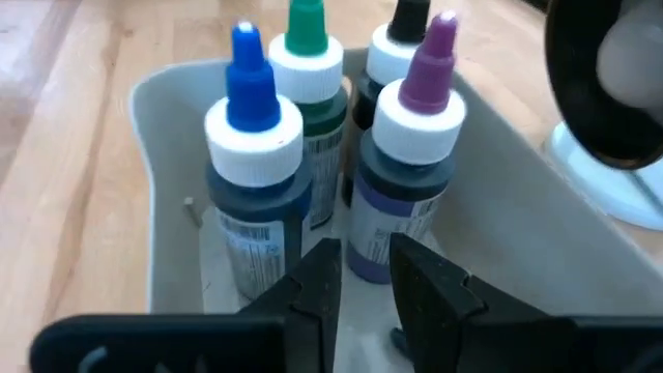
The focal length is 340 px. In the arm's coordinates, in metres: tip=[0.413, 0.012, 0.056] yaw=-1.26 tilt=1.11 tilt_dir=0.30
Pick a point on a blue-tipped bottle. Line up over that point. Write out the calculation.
Blue-tipped bottle: at (259, 171)
Where the gripper would land: (351, 321)
Gap right in the picture ≈ -0.031 m
Gap up in the picture ≈ 0.007 m
Picture right, in the arm's axes = (cos(yaw), sin(yaw)) = (cos(-1.26), sin(-1.26)) = (0.306, -0.952)
Picture up, in the arm's axes = (-sin(yaw), cos(yaw)) = (0.952, 0.306)
Move = gap right × picture right + gap up × picture up = -0.031 × (0.306, -0.952) + 0.007 × (0.952, 0.306) = (-0.003, 0.032) m
Goal = tip + move = (0.413, 0.012) + (-0.003, 0.032) = (0.410, 0.044) m
Length of the move = √((-0.003)² + 0.032²) = 0.032 m
Already lined up (within 0.02 m)? 0.032 ≥ 0.02, so no
